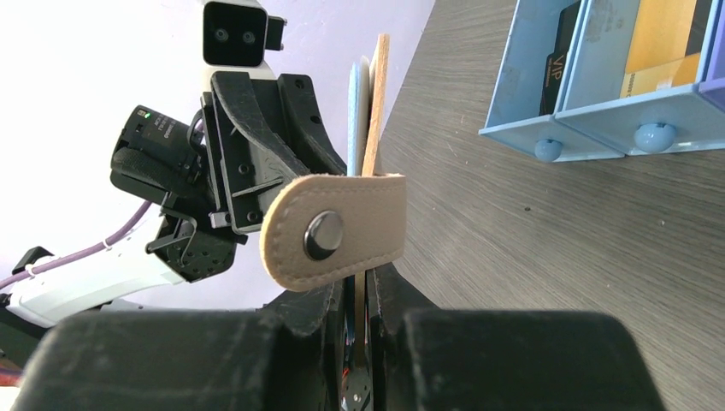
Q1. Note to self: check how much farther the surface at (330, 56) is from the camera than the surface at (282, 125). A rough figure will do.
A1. 461 millimeters behind.

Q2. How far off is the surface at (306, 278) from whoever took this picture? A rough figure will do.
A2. Depth: 72 millimeters.

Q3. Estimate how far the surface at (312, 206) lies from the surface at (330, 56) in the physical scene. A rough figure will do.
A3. Estimated: 685 millimeters.

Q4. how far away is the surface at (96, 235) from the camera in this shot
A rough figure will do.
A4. I'd say 688 millimeters.

